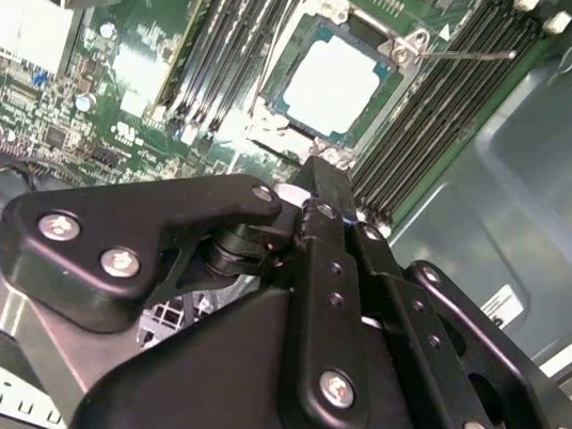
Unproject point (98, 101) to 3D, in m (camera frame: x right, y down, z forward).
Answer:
(-0.112, -0.068, 0.252)

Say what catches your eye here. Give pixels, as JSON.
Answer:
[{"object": "thin latch lever", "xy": [470, 56]}]

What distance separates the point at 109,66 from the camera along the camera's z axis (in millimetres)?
241

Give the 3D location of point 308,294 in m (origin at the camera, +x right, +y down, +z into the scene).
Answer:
(0.005, 0.016, 0.084)

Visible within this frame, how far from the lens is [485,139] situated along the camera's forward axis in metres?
0.249

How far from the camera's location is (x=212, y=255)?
112mm

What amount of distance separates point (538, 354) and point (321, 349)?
11.5cm

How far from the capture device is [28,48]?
0.753 feet

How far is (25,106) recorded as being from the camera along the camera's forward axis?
0.837 ft

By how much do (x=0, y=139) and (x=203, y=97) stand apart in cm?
13.6

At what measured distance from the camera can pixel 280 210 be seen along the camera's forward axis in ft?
0.391

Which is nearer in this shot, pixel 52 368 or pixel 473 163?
pixel 52 368

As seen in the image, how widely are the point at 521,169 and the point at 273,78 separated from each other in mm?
140

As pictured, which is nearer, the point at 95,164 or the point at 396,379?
the point at 396,379

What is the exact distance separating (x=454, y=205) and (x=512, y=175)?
4.0 cm

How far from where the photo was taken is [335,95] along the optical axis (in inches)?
9.32

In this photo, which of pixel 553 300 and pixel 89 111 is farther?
pixel 89 111

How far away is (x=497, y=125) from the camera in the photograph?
0.805 feet
